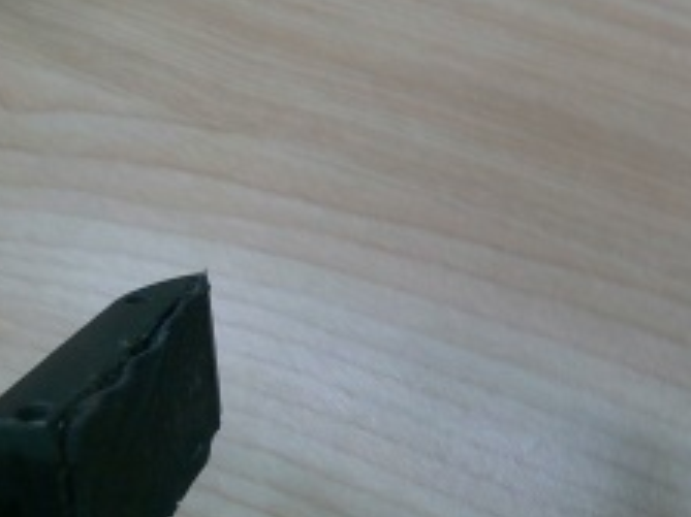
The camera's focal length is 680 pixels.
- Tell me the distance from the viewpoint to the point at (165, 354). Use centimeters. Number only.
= 8.3
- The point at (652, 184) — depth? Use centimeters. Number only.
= 14.8
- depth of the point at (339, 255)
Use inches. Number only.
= 5.9
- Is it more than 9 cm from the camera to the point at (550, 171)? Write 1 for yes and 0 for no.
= 1
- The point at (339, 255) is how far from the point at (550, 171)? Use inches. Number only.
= 2.1
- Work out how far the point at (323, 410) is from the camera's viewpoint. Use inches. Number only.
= 5.2
